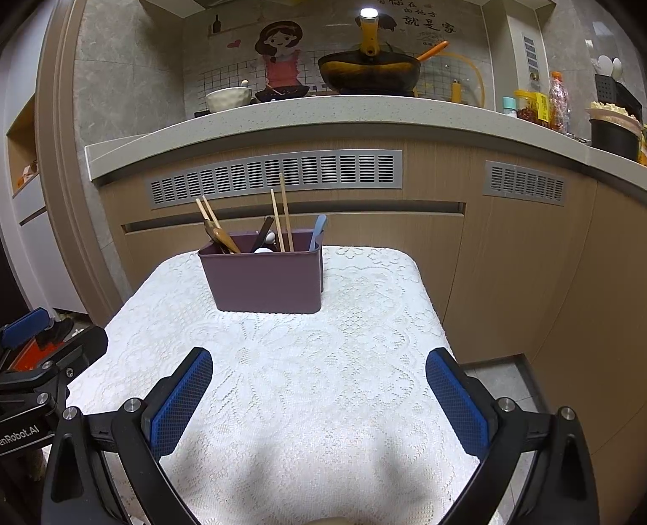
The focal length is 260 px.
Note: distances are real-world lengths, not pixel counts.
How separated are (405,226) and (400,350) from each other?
0.991 feet

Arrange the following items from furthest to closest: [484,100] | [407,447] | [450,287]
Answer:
[484,100]
[450,287]
[407,447]

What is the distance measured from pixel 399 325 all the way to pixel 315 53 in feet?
3.404

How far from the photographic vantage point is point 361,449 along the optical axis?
20.0cm

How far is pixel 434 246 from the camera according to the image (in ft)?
1.802

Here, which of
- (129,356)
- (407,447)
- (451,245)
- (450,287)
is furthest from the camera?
(450,287)

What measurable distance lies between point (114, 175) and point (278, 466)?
74.2cm

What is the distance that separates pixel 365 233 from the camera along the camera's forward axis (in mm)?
549

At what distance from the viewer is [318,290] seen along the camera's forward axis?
0.378 meters

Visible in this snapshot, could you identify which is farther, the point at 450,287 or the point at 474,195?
the point at 450,287

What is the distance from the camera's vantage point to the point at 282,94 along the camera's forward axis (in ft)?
2.891

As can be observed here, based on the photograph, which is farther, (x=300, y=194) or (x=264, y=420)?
(x=300, y=194)

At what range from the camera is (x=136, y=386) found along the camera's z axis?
10.05 inches

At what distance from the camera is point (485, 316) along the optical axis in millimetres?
634

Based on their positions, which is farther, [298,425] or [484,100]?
[484,100]

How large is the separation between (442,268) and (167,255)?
0.701m

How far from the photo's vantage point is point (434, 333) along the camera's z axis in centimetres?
33.2

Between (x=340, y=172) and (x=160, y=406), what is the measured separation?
19.35 inches

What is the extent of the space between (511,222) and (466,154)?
0.208m

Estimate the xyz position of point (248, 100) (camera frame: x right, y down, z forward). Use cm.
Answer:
(-17.8, -39.5, 52.2)

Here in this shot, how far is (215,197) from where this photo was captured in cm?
52.5

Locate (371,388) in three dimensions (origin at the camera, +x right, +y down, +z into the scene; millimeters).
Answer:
(55, 142, 266)

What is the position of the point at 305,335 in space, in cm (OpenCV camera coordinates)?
(-2.5, 10.2, 35.1)
